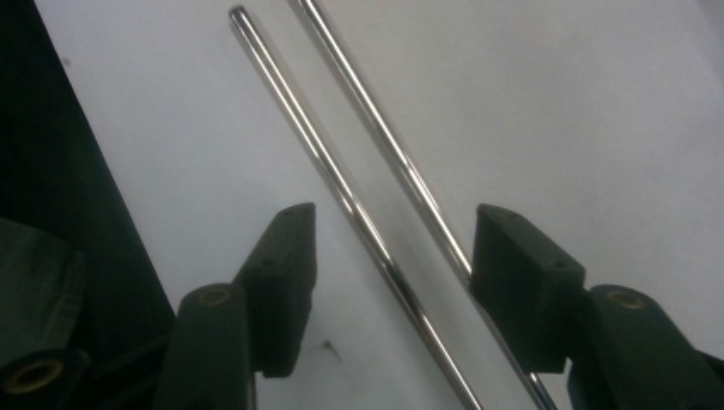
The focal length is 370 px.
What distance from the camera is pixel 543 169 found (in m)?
0.143

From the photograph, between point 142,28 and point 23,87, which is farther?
point 23,87

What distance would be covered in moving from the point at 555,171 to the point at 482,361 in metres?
0.077

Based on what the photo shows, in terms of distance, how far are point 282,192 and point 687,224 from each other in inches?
6.13

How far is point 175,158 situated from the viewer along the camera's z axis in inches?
5.52

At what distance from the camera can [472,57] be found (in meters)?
0.146

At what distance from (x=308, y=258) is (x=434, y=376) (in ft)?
0.253

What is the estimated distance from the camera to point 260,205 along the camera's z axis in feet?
0.458

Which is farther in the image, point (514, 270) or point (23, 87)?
point (23, 87)

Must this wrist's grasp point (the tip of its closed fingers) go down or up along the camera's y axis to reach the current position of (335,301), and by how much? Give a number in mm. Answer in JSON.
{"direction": "down", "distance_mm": 29}

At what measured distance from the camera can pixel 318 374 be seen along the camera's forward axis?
0.135m

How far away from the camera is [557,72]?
0.146 metres

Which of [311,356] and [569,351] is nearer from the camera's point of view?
[569,351]

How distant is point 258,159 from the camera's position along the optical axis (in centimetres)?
14.1

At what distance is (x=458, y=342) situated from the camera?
13.7 cm

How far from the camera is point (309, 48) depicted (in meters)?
0.145

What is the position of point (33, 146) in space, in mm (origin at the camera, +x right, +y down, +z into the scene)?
(-176, -32, 197)

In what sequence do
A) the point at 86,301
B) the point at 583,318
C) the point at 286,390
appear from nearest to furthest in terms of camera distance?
the point at 583,318
the point at 286,390
the point at 86,301

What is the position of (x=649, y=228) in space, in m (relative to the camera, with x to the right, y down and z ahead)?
(0.111, 0.009, 0.142)

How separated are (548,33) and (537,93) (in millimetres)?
25

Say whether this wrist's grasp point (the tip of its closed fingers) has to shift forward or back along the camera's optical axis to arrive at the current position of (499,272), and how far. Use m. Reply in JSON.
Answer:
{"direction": "back", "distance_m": 0.028}

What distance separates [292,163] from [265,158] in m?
0.011

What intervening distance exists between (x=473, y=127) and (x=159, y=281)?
0.432ft

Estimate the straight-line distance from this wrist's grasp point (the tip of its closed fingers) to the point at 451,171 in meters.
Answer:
0.044

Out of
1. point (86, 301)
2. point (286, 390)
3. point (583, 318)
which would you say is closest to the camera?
point (583, 318)

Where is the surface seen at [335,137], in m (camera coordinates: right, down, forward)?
(-0.010, -0.026, 0.142)

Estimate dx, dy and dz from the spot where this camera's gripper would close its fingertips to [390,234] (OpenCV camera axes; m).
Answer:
(0.002, 0.005, 0.027)
